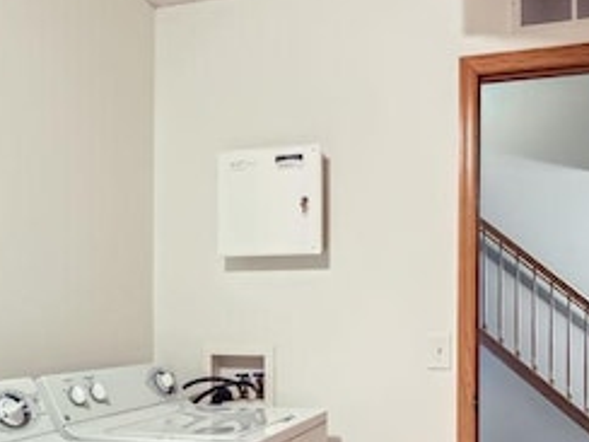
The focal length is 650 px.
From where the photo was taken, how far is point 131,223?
96.0 inches

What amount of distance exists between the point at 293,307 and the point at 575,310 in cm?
339

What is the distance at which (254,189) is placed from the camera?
238 cm

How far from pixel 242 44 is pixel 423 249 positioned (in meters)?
1.04

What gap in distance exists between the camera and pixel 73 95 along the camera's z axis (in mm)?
2201

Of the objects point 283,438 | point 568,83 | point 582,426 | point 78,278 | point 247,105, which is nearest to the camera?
point 283,438

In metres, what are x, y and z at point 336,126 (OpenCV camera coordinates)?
(0.15, -0.32, 2.41)

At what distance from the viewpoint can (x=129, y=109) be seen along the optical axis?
8.15 ft

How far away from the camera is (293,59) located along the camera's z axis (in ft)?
8.21

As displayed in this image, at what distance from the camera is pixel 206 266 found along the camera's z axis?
2496 millimetres

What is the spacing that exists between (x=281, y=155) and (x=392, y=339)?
75cm

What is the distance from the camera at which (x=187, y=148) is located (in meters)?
2.59

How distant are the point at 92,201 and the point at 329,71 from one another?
3.12 ft

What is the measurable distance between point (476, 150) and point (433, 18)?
19.4 inches

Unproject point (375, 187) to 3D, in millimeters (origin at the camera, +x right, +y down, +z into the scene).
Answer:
(287, -105, 2330)

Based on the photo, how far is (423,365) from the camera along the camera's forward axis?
2175mm

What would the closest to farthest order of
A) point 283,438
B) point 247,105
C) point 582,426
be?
1. point 283,438
2. point 247,105
3. point 582,426

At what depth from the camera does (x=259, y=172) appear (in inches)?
93.8

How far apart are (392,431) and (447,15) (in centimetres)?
144

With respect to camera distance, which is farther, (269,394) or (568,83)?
(568,83)

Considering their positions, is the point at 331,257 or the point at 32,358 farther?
the point at 331,257

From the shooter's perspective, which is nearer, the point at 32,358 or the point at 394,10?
the point at 32,358

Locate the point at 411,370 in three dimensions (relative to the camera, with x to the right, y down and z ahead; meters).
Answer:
(0.41, 0.52, 2.19)
